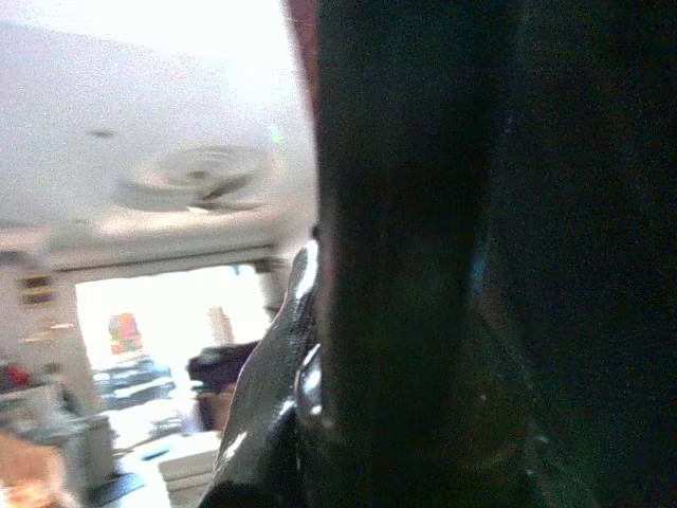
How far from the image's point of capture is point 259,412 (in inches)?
2.35

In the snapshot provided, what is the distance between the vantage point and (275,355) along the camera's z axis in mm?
65

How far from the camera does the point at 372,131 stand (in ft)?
0.184

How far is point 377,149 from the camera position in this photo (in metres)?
0.056

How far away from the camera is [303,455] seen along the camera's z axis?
0.190 ft

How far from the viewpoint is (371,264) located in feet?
0.202

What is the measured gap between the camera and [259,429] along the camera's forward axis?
0.190 ft

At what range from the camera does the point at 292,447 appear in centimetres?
5.8
